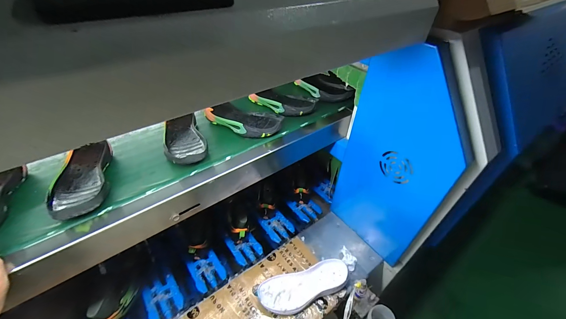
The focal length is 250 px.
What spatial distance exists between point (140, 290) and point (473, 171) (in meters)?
0.940

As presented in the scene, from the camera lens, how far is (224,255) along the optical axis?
3.399ft

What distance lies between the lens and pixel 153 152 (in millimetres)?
598

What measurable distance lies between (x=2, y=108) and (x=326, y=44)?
497 millimetres

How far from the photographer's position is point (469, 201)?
25.72 inches

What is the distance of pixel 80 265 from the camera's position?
1.471 ft

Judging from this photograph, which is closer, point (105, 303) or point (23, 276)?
point (23, 276)

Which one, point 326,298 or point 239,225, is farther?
point 239,225

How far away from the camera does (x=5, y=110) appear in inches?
6.85

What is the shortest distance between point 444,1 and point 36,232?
816 millimetres

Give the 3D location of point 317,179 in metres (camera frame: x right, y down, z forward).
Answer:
(0.155, 0.088, 1.096)

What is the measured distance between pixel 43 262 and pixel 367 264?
809mm

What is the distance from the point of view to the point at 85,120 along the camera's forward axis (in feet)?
1.028

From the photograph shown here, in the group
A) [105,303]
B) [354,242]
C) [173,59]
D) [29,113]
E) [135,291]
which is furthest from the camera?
[354,242]

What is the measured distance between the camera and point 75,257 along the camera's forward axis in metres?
0.437

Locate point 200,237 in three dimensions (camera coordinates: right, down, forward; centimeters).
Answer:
(-27.0, 25.7, 81.1)

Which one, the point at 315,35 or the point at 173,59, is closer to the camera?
the point at 173,59

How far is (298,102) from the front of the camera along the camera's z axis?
0.772m

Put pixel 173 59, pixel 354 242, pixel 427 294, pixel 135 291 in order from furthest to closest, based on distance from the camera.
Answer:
pixel 427 294 → pixel 354 242 → pixel 135 291 → pixel 173 59

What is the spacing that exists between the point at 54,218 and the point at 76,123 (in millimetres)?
253

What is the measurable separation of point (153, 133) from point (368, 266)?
77.0 cm

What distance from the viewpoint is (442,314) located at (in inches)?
55.60

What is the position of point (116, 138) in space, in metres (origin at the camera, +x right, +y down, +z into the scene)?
(-0.428, -0.053, 0.636)
